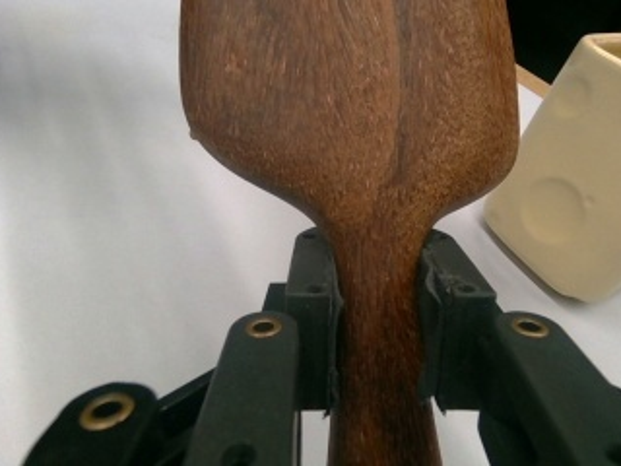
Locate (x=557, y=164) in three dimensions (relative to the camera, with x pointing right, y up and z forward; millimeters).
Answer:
(116, 32, 190)

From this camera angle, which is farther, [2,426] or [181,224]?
[181,224]

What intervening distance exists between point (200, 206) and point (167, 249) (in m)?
0.03

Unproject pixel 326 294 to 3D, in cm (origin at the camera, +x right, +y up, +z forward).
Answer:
(0.3, -1.1, 7.4)

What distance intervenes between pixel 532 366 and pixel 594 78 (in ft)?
0.53

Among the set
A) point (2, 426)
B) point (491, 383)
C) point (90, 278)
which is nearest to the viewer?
point (491, 383)

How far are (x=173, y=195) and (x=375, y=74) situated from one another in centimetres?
16.2

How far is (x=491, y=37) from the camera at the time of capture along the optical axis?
8.5cm

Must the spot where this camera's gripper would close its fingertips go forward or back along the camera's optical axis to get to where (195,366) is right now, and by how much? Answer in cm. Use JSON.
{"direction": "forward", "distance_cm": 4.9}

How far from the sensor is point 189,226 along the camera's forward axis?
210 mm

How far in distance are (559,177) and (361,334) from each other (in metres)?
0.16

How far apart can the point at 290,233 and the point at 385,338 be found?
14.0 centimetres

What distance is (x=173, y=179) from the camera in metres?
0.23

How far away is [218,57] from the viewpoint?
8.6cm

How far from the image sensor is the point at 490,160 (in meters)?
0.09

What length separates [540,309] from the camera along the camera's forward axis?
0.21m

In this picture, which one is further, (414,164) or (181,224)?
(181,224)

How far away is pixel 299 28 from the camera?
86mm

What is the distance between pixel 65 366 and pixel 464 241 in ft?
0.64

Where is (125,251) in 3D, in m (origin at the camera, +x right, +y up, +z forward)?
(-0.083, -0.008, 0.193)

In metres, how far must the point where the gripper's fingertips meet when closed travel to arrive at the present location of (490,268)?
0.14

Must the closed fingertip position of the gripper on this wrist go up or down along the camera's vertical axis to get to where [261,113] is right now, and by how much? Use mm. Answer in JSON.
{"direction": "up", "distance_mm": 31}

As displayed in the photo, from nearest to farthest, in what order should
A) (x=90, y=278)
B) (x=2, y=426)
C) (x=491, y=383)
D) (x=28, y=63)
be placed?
(x=491, y=383) → (x=2, y=426) → (x=90, y=278) → (x=28, y=63)

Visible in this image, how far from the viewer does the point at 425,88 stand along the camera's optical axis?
86 millimetres

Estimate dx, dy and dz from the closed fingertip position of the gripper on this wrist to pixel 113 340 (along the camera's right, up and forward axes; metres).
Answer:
(-0.090, -0.034, 0.051)

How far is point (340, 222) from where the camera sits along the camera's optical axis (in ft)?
0.28
